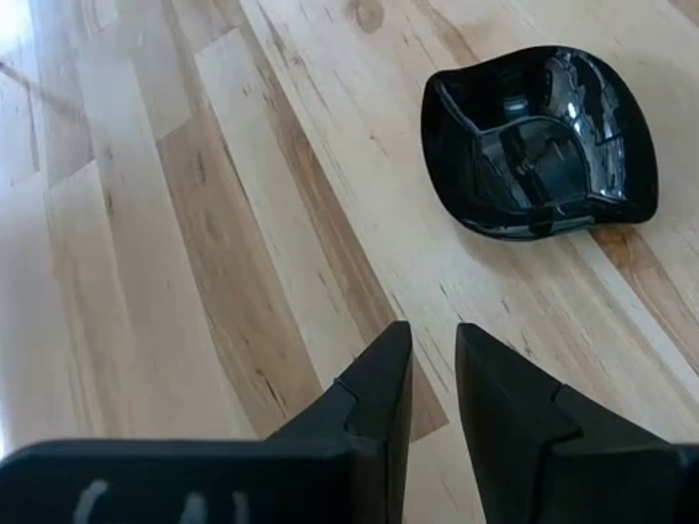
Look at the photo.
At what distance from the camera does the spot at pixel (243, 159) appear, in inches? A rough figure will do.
11 inches
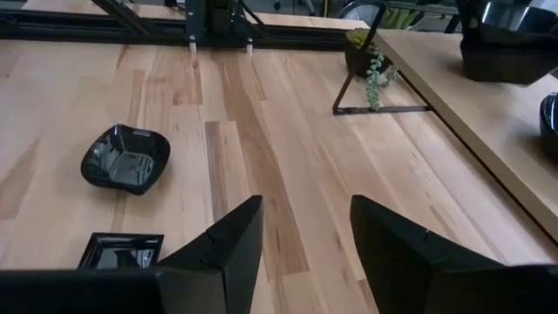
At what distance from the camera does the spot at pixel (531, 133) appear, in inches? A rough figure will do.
9 inches
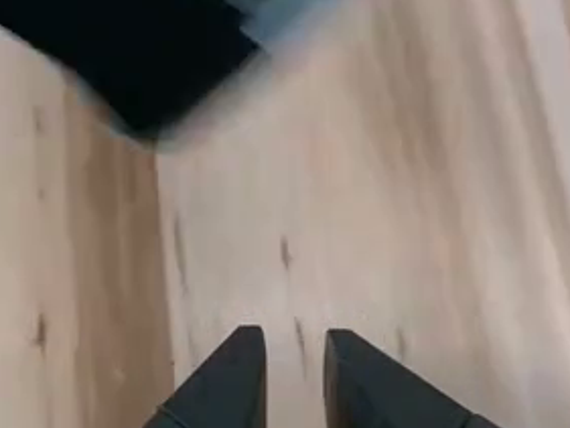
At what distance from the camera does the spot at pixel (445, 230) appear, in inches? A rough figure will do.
5 inches
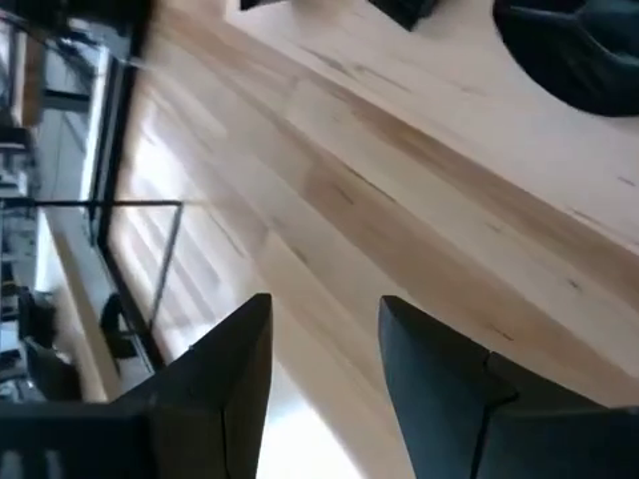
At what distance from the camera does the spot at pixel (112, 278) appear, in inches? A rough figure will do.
26 inches
